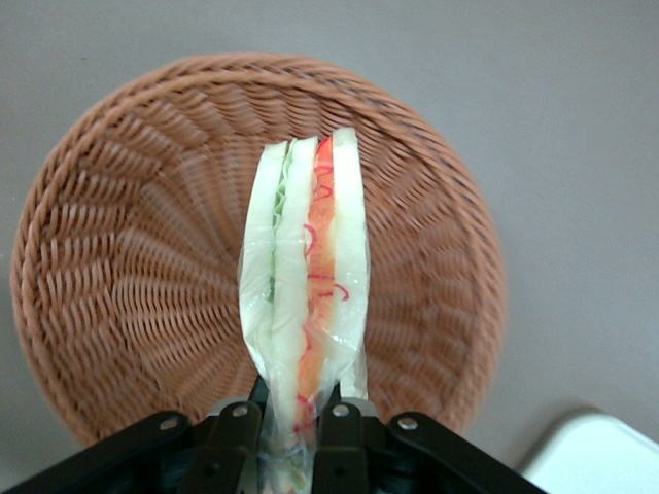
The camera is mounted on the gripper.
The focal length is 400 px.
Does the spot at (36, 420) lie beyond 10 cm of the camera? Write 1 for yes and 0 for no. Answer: 1
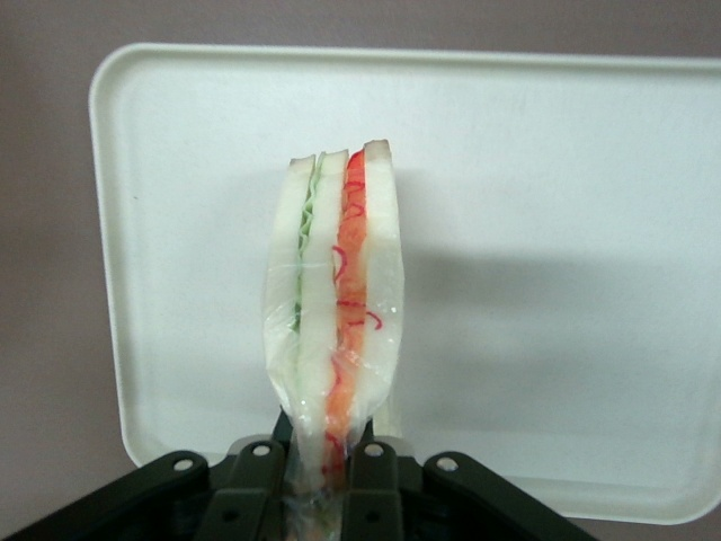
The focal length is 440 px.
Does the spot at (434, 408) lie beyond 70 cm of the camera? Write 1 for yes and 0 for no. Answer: 0
